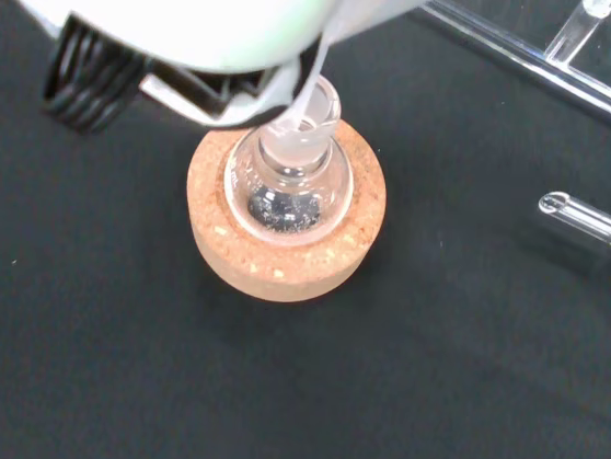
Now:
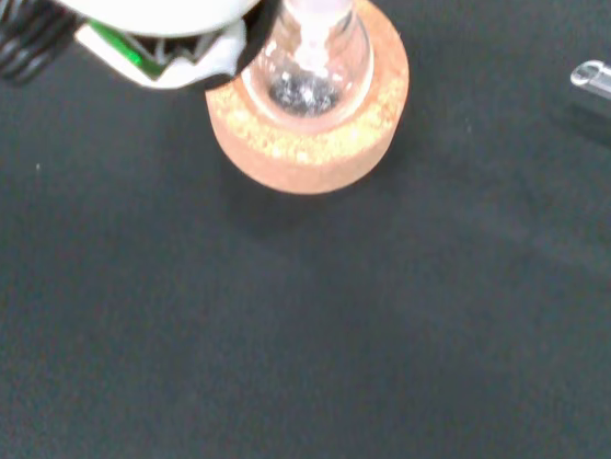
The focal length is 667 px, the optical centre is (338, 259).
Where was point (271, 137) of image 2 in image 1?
[249, 253]
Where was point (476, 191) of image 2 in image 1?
[445, 307]
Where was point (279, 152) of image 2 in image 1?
[257, 269]
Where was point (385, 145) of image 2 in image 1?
[359, 260]
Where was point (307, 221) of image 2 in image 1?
[279, 330]
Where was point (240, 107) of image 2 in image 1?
[221, 223]
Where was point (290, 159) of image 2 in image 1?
[267, 276]
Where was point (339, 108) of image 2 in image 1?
[317, 227]
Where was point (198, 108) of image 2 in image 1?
[181, 212]
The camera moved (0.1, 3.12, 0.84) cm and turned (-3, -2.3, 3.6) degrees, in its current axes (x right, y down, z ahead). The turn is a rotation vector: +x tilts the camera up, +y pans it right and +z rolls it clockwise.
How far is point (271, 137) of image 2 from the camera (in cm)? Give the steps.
Match in image 1: (249, 253)
Lens distortion: small
With the camera's turn undone = (249, 253) rotated by (3, 2.3, -3.6) degrees = (275, 223)
Parallax in y = 223 - 137 = 86 px
Pixels from centre = 223 - 259 = -36 px
Depth = (focal length × move down - pixels from centre × move ahead) / parallax = (667 × 3.12 - (-36) × 0.84) / 86 = (2081.04 - (-30.24)) / 86 = 2111.28 / 86 = 24.5 cm
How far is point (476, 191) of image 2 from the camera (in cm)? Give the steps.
Match in image 1: (445, 307)
Lens distortion: small
With the camera's turn undone = (445, 307) rotated by (3, 2.3, -3.6) degrees = (474, 265)
Parallax in y = 265 - 191 = 74 px
Pixels from centre = 265 - 259 = 6 px
Depth = (focal length × move down - pixels from centre × move ahead) / parallax = (667 × 3.12 - 6 × 0.84) / 74 = (2081.04 - 5.04) / 74 = 2076 / 74 = 28.1 cm
